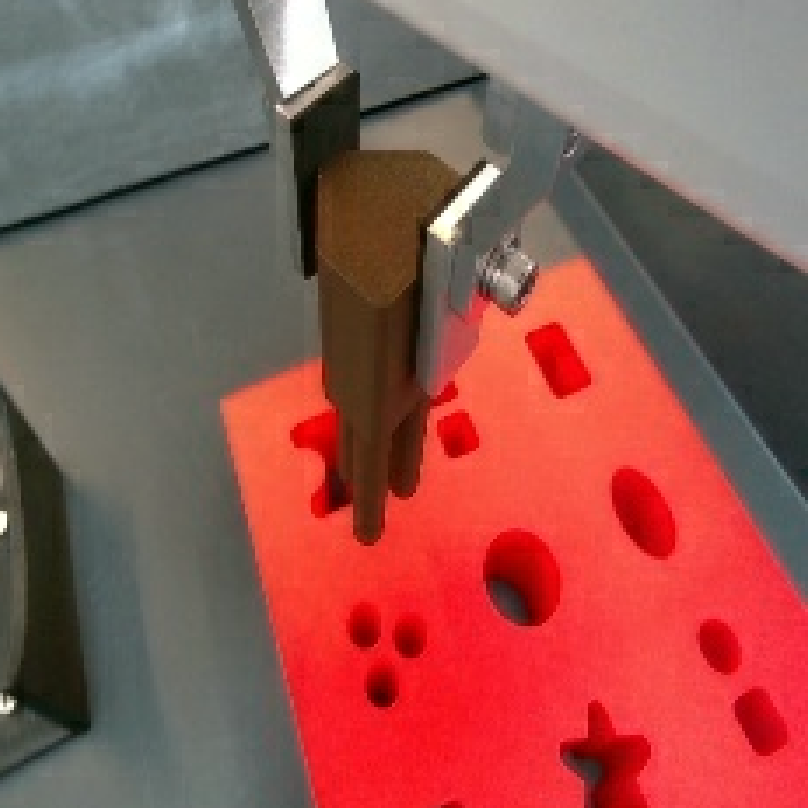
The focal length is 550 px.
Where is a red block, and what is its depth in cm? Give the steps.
Pixel: (575, 638)
Endpoints: (279, 653), (759, 538)
Size in the image = √((759 - 279)² + (653 - 538)²) = 494 px
Actual size ≈ 23.1 cm
Depth = focal length · actual size / size in the image = 550 · 23.1 / 494 = 25.7 cm
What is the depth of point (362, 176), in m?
0.13
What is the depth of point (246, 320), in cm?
37.8
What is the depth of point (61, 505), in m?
0.31
